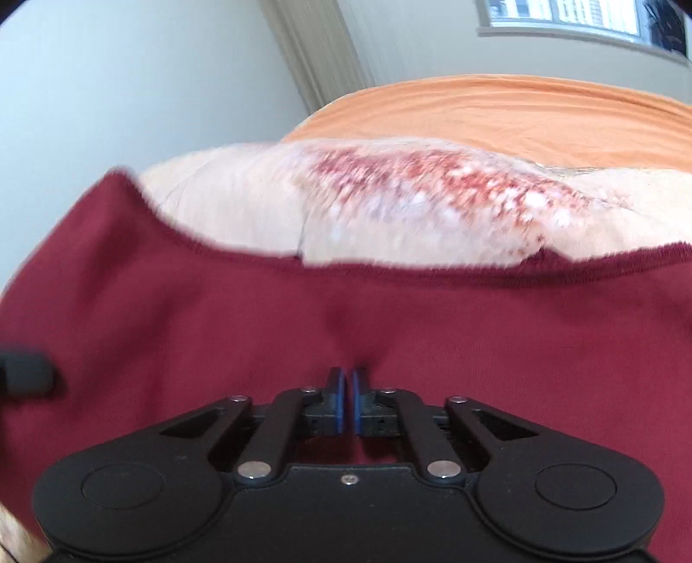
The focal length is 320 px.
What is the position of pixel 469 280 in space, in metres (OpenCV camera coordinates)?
(0.055, -0.006, 0.143)

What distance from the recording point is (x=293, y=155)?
25.8 centimetres

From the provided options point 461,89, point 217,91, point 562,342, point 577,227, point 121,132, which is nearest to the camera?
point 562,342

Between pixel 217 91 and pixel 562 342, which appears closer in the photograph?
pixel 562 342

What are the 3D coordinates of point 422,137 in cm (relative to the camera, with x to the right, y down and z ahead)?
(13.3, -29.1, 54.2)

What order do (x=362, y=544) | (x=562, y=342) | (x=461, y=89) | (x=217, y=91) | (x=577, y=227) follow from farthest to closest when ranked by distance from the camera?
(x=217, y=91) > (x=461, y=89) > (x=577, y=227) > (x=562, y=342) > (x=362, y=544)

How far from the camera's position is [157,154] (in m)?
1.194

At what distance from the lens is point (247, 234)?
222 millimetres

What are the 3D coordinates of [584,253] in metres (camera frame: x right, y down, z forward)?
(0.112, -0.019, 0.125)

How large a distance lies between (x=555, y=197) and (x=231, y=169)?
276 mm

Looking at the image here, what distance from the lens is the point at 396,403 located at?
0.091 m

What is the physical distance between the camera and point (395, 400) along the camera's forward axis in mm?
92

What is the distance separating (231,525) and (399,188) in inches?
7.25

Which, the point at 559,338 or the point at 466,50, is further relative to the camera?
the point at 466,50

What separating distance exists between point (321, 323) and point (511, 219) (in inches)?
4.25

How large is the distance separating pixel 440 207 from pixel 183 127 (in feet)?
5.282

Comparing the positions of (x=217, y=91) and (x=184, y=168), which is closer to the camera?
(x=184, y=168)

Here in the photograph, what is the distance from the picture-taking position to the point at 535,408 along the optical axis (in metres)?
0.101

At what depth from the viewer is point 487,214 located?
155mm

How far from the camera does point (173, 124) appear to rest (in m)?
1.227

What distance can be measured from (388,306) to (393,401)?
0.062m

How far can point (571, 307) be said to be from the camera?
11.6 cm

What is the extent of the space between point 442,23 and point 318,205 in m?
2.045
